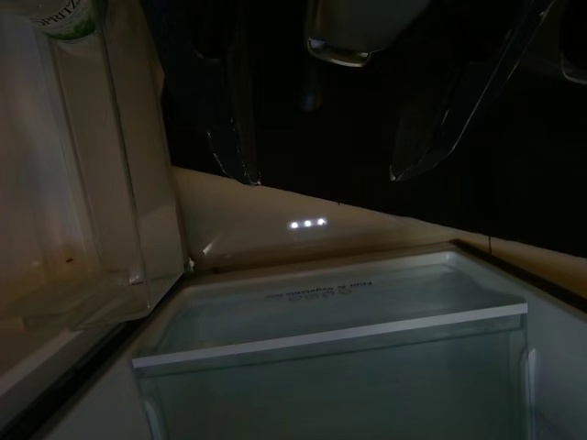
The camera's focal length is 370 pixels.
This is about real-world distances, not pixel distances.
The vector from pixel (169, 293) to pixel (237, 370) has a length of 22 cm.
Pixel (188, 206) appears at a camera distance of 66 cm.
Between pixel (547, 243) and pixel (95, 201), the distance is 73 cm.
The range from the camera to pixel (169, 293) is 58 cm.
